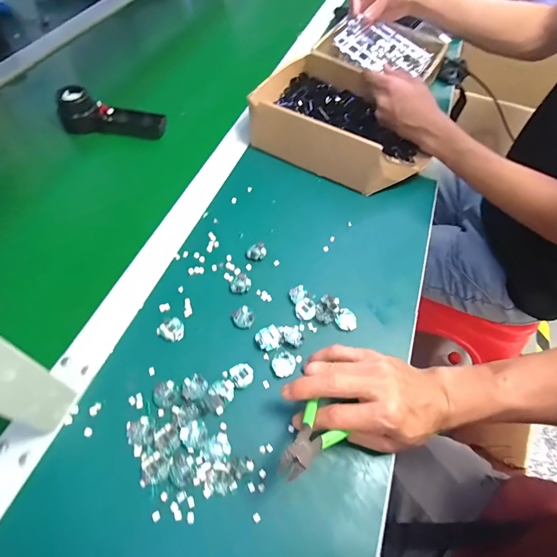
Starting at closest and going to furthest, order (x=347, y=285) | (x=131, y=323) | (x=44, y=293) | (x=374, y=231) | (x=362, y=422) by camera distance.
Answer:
(x=362, y=422), (x=131, y=323), (x=347, y=285), (x=374, y=231), (x=44, y=293)

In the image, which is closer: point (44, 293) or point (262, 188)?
point (262, 188)

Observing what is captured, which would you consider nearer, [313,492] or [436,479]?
[313,492]

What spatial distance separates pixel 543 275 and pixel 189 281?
0.557 metres

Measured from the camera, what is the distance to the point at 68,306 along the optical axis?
740 millimetres

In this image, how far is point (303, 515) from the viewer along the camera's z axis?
312 mm

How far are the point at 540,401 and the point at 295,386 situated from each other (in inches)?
8.26

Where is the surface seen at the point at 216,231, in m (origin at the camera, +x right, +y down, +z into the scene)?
(-0.081, -0.061, 0.469)

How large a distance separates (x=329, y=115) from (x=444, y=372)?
44.5 centimetres

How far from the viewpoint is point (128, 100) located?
55.85 inches

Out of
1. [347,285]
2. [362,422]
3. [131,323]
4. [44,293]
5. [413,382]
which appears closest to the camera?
[362,422]

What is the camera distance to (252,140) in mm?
557

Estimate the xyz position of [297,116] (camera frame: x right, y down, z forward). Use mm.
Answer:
(26, -228, 506)

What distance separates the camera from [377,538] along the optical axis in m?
0.305

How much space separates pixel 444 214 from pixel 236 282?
1.895ft

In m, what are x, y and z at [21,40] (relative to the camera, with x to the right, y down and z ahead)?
(-0.485, -0.448, 0.679)

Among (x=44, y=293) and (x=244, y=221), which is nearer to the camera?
(x=244, y=221)

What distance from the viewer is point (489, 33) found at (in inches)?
24.60

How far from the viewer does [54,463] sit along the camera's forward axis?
0.313 meters

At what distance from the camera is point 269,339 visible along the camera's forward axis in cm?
38.7

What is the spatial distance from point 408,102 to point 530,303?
395mm

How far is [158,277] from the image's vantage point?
0.427 metres

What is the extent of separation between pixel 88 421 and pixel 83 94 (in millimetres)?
474
